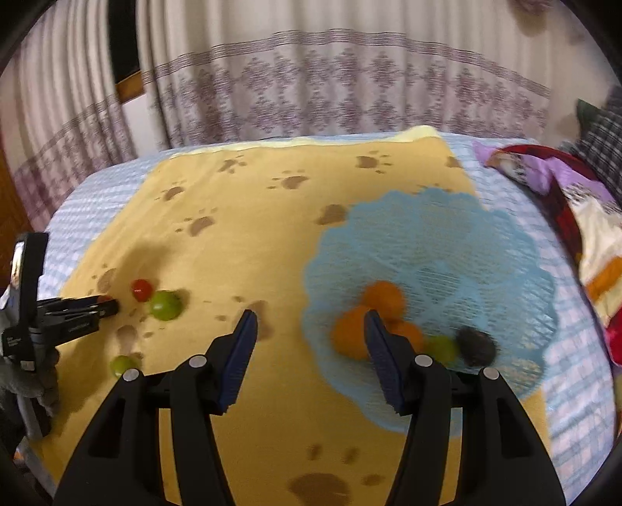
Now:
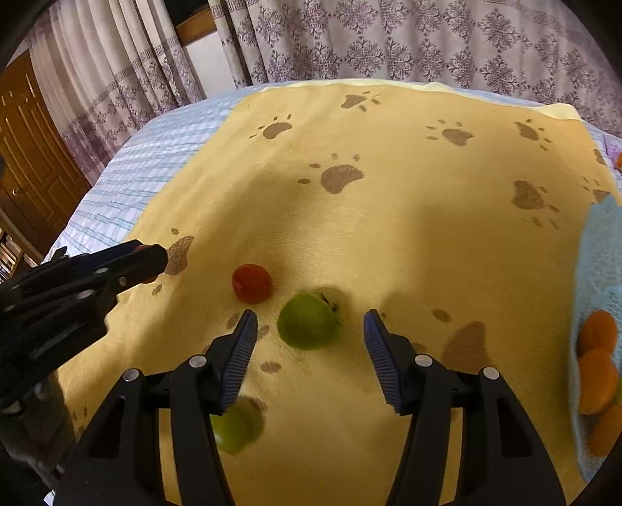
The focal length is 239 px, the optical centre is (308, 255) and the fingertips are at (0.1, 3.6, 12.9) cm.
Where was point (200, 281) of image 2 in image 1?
[119, 295]
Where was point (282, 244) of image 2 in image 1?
[160, 268]
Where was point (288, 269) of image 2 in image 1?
[161, 282]
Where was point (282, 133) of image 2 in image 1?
[176, 195]
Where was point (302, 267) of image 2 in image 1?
[168, 280]
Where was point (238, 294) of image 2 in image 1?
[134, 296]
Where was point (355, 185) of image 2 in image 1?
[207, 229]
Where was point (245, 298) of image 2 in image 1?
[139, 299]
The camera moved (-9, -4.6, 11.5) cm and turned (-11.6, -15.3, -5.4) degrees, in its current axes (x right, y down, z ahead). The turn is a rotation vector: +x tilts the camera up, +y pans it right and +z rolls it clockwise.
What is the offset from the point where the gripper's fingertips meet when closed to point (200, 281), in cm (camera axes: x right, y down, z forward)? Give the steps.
Match in image 1: (119, 295)
Lens distortion: too large to triangulate
Estimated depth ≈ 18.5 cm
Right of the camera ≈ -9.0 cm
Down from the camera ≈ 2.2 cm
Offset = (right, down, depth) - fingertips = (-9.0, 2.2, 18.5) - (0.1, 3.6, 12.9) = (-9.1, -1.4, 5.6) cm
Between the fingers? no
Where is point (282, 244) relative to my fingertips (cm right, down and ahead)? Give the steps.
Match in image 1: (160, 268)
Lens distortion: too large to triangulate
Estimated depth ≈ 18.5 cm
Right of the camera = (x - centre x) × depth / focal length = (282 - 308) × 18.5 / 239 = -2.0 cm
Down from the camera = (y - centre y) × depth / focal length = (244 - 255) × 18.5 / 239 = -0.9 cm
Offset = (right, down, depth) - fingertips = (-2.0, -0.9, 18.5) - (0.1, 3.6, 12.9) = (-2.1, -4.5, 5.6) cm
Between the fingers? no
